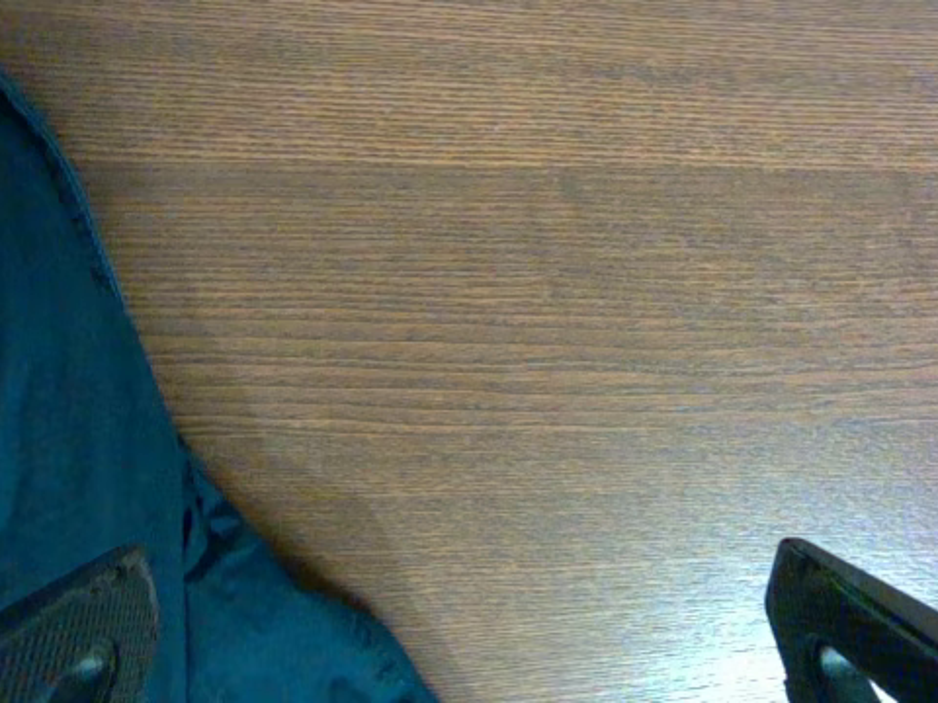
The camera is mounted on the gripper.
Prompt: how far in front of the tool tip is the navy garment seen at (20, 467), along the approach
Measure in m. Leave out the unit.
Response: 0.10

Prompt: Is the navy garment on the left or right of the gripper as seen in the photo?
Response: left

